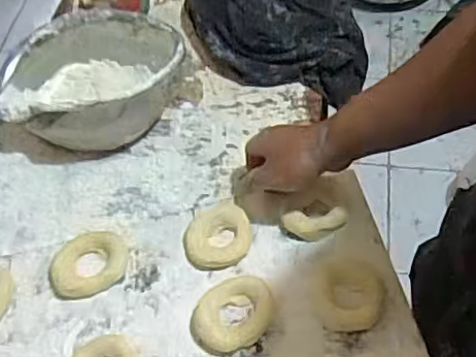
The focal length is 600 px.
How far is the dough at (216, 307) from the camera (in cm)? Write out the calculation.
Endpoints: (191, 315), (273, 315)
Actual span ≈ 7.8 cm
Span in the image = 273 - 191 = 82 px
Depth = focal length * actual span / span in the image = 600 * 7.8 / 82 = 57.1 cm
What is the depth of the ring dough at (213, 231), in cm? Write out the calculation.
Endpoints: (183, 235), (253, 235)
Actual span ≈ 7.2 cm
Span in the image = 253 - 183 = 70 px
Depth = focal length * actual span / span in the image = 600 * 7.2 / 70 = 61.7 cm
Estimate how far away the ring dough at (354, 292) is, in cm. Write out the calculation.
Endpoints: (349, 260), (349, 334)
Actual span ≈ 7.0 cm
Span in the image = 334 - 260 = 74 px
Depth = focal length * actual span / span in the image = 600 * 7.0 / 74 = 56.8 cm
